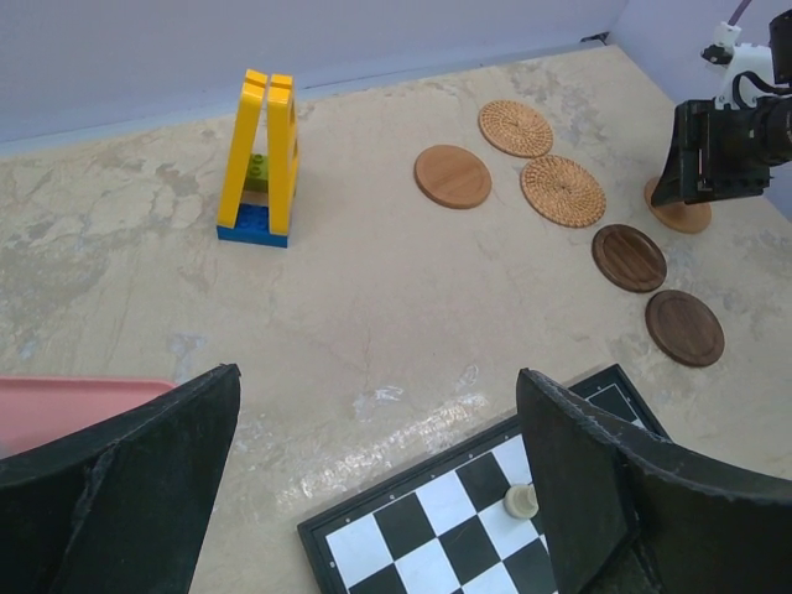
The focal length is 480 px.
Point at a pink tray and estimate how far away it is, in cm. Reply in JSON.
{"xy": [42, 408], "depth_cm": 34.9}
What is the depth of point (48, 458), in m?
0.08
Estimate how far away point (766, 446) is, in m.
0.47
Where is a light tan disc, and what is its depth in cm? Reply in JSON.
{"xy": [683, 217], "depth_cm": 60.0}
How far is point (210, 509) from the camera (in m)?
0.13
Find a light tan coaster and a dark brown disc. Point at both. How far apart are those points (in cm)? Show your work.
Light tan coaster: at (559, 188), depth ≈ 57.5 cm
Dark brown disc: at (686, 331), depth ≈ 51.0 cm
Offset across the image ≈ 20.2 cm
Depth offset = 57.5 - 51.0 = 6.5 cm
Total distance = sqrt(offset across the image^2 + depth offset^2) = sqrt(20.2^2 + 6.5^2) = 21.2 cm
